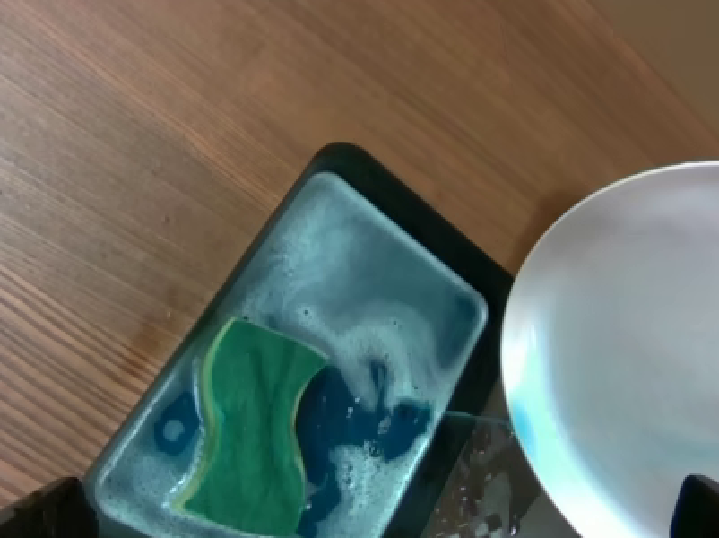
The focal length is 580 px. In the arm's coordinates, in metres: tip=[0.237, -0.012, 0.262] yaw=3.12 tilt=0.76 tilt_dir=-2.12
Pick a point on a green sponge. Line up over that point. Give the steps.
Green sponge: at (250, 429)
Going straight down, the gripper lands at: (179, 438)
Gap right in the image ≈ 0.040 m
Gap up in the image ≈ 0.005 m
Image right, in the arm's axes = (cos(yaw), sin(yaw)) = (cos(3.12), sin(3.12)) = (-1.000, 0.022)
Image up, in the arm's axes = (-sin(yaw), cos(yaw)) = (-0.022, -1.000)
Move = gap right * image right + gap up * image up = 0.040 * (-1.000, 0.022) + 0.005 * (-0.022, -1.000) = (-0.040, -0.004) m
Target = tip + move = (0.237, -0.012) + (-0.040, -0.004) = (0.197, -0.016) m
Length of the move = sqrt((-0.040)^2 + (-0.004)^2) = 0.040 m
Lined up before the move (within 0.02 m)? 0.040 >= 0.02, so no
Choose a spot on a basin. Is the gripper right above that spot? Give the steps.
Basin: at (348, 214)
Going straight down, the gripper lands at: (179, 438)
Gap right in the image ≈ 0.102 m
Gap up in the image ≈ 0.151 m
Image right, in the arm's axes = (cos(yaw), sin(yaw)) = (cos(3.12), sin(3.12)) = (-1.000, 0.022)
Image up, in the arm's axes = (-sin(yaw), cos(yaw)) = (-0.022, -1.000)
Move = gap right * image right + gap up * image up = 0.102 * (-1.000, 0.022) + 0.151 * (-0.022, -1.000) = (-0.105, -0.149) m
Target = tip + move = (0.237, -0.012) + (-0.105, -0.149) = (0.132, -0.161) m
Length of the move = sqrt((-0.105)^2 + (-0.149)^2) = 0.182 m
Lined up (within 0.02 m)? 0.182 >= 0.02, so no
